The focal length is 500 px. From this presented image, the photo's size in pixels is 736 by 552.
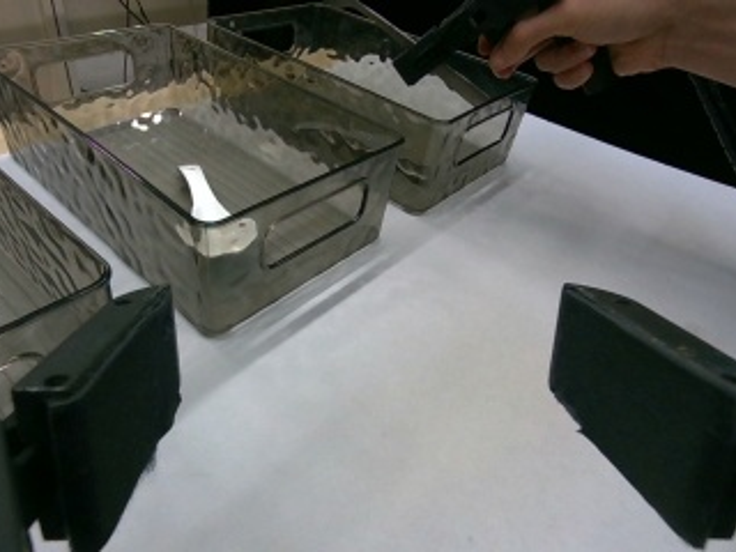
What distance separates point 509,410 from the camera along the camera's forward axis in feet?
0.85

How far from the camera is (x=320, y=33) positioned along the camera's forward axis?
543 millimetres

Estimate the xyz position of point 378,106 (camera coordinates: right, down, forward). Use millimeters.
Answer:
(7, -120, 355)

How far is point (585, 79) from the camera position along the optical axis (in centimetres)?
35.5

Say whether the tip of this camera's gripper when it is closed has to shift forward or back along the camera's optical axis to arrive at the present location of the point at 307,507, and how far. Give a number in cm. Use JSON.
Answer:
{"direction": "forward", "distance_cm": 9.0}

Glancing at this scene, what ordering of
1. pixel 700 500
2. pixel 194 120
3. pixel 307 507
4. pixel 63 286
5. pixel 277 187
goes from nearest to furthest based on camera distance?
pixel 700 500 < pixel 307 507 < pixel 63 286 < pixel 277 187 < pixel 194 120

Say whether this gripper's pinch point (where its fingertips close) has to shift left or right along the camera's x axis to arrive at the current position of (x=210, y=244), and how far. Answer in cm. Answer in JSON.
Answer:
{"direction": "left", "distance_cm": 7.1}

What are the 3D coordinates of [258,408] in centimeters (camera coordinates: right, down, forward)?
(-5.2, 6.3, 23.4)

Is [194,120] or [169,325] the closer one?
[169,325]

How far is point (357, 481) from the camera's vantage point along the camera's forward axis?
21.6 cm

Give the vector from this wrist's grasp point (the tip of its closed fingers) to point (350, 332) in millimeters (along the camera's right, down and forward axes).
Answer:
(-11, 25, 169)

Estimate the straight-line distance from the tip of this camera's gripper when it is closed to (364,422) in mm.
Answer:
141

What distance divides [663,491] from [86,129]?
451 mm

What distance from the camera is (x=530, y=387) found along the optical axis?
0.27 m

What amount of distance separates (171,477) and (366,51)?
458 millimetres

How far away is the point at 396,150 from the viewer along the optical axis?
302 millimetres

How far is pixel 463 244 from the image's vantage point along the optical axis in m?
0.37

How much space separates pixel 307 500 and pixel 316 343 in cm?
8.6

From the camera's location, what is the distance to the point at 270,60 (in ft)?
1.31

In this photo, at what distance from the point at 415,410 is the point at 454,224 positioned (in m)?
0.17

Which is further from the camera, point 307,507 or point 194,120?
point 194,120

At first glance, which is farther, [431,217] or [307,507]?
[431,217]

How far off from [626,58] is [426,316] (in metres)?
0.21

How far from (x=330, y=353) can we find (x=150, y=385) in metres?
0.19

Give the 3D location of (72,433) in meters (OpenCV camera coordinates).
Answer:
(-0.037, 0.020, 0.059)

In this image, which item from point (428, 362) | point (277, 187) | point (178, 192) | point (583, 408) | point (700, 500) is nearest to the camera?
point (700, 500)

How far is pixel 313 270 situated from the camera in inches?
11.88
